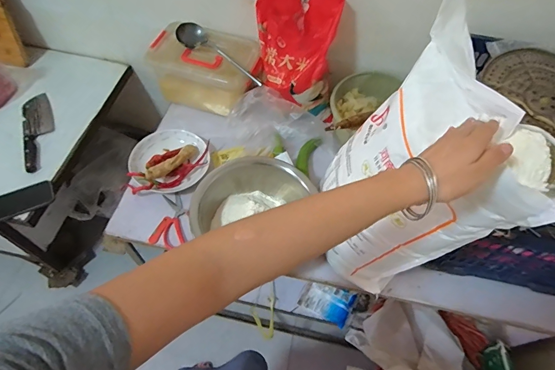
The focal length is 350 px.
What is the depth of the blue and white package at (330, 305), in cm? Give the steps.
Opposite edges: (304, 290), (351, 312)
True size ≈ 16.9 cm
Size in pixels = √((351 - 304)² + (312 - 290)²) = 52 px
Depth = focal length · true size / size in pixels = 350 · 16.9 / 52 = 113.7 cm
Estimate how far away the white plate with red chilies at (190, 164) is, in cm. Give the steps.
Opposite edges: (127, 161), (210, 161)
True size ≈ 21.0 cm
Size in pixels = 210 - 127 = 83 px
Depth = focal length · true size / size in pixels = 350 · 21.0 / 83 = 88.6 cm
